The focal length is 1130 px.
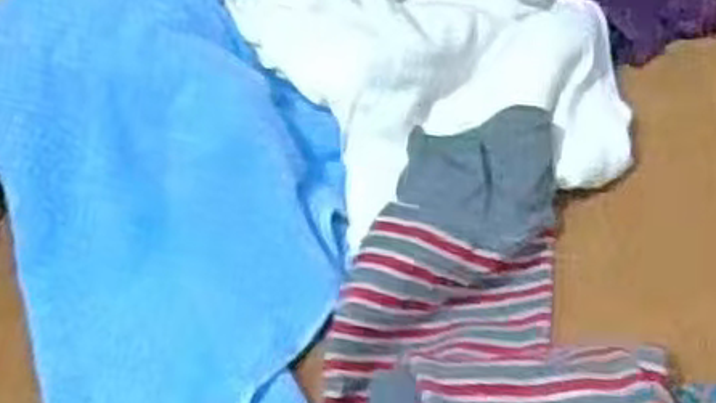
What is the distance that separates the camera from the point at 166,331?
675 mm

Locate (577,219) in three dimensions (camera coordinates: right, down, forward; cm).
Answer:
(13.9, 1.1, 70.9)

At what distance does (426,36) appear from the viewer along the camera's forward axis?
0.71 meters

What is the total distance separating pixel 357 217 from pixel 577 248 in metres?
0.14

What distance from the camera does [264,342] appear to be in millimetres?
667

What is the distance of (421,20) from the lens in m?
0.71

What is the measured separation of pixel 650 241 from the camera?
69.7cm

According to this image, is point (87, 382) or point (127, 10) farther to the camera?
point (127, 10)

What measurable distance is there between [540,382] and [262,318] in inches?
7.01

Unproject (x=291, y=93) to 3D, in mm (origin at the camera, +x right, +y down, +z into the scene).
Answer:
(-44, -71, 746)

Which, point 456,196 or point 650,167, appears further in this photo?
point 650,167

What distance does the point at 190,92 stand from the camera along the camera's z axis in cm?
71.3

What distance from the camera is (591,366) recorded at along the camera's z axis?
1.936 ft

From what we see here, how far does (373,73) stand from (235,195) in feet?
0.37

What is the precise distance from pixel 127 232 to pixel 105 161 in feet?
0.16

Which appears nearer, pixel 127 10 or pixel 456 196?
pixel 456 196

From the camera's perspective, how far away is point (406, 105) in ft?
2.30

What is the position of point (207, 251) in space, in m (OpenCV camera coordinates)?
(-0.090, 0.030, 0.690)

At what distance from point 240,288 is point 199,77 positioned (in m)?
0.14

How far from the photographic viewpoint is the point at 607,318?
26.22 inches

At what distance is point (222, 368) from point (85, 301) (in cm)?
9.4
